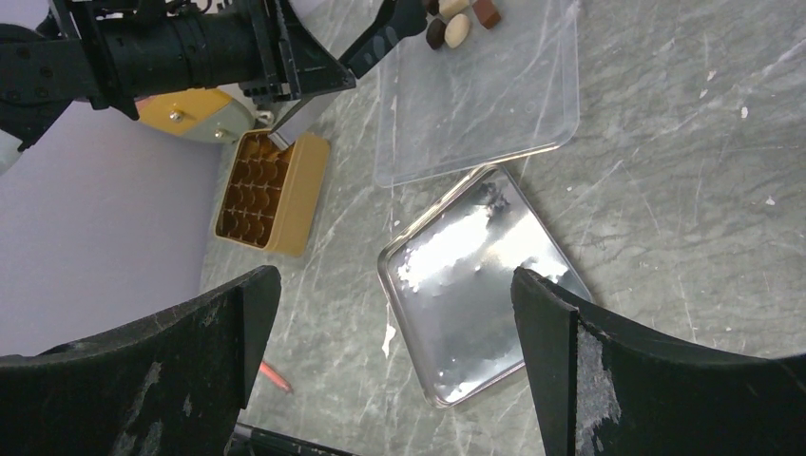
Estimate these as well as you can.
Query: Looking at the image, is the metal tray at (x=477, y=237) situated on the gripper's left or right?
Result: Easy: right.
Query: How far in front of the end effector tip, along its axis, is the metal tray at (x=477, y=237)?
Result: Approx. 17.3 centimetres.
